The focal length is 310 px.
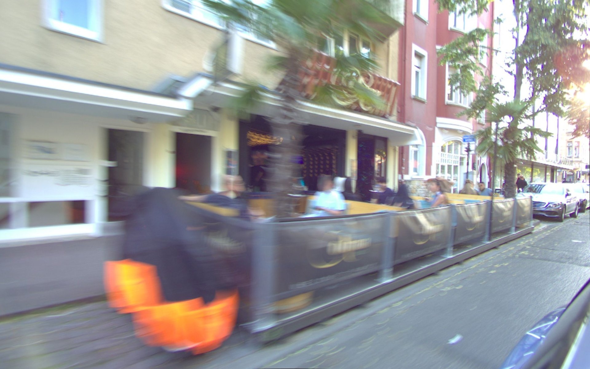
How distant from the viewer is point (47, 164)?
557 cm

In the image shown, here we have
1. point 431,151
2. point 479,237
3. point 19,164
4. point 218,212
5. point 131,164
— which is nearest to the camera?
point 218,212

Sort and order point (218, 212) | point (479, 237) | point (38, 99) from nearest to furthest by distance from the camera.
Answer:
point (218, 212), point (38, 99), point (479, 237)

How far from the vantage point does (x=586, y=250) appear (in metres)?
6.60

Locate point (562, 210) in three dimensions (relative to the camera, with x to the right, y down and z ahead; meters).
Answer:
(10.29, 1.06, 11.59)

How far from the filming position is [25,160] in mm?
5348

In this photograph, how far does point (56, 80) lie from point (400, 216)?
17.5 ft

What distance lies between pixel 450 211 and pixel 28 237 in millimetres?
7308

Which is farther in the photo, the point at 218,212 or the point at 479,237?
the point at 479,237

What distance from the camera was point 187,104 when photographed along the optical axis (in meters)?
5.77

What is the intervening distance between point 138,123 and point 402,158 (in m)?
10.4

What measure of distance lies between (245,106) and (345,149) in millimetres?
7764

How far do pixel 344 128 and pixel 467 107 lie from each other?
16.3ft

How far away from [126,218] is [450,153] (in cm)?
1549

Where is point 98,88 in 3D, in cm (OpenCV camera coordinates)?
(-310, -143, 491)

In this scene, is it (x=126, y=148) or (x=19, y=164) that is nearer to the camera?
(x=19, y=164)

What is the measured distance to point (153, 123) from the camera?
22.0ft

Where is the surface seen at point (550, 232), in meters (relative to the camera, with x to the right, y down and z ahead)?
(7.62, 1.44, 8.97)

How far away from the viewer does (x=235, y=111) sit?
3451mm

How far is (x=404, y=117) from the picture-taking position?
1310 cm

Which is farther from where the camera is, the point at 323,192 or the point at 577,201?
the point at 577,201

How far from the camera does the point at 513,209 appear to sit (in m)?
7.46

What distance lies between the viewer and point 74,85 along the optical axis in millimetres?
4694
